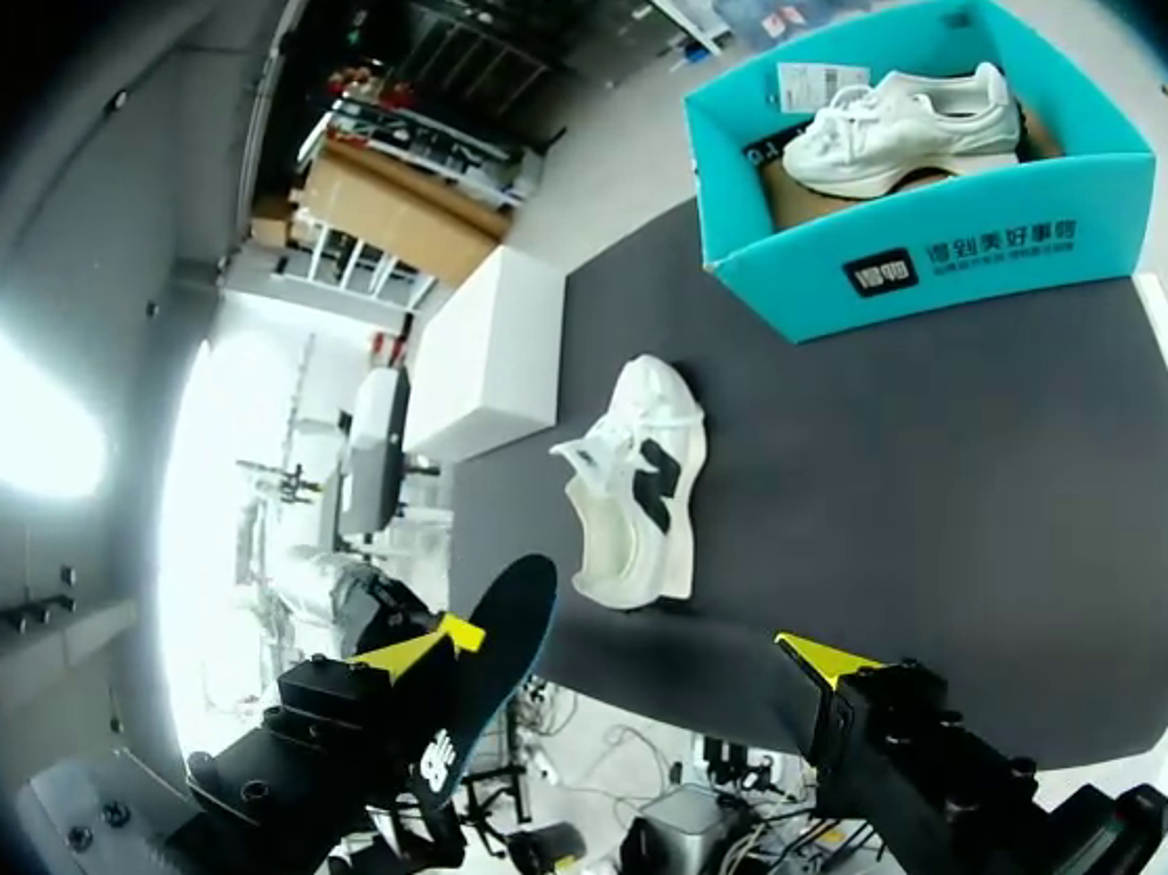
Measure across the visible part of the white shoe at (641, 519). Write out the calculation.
True span: about 25.5 cm
Opposite edges: (618, 379), (655, 598)
Span in pixels = sqrt((655 - 618)^2 + (598 - 379)^2) = 222 px
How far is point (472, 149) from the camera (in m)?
2.630
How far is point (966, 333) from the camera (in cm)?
28.3
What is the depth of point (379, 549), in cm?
342.7
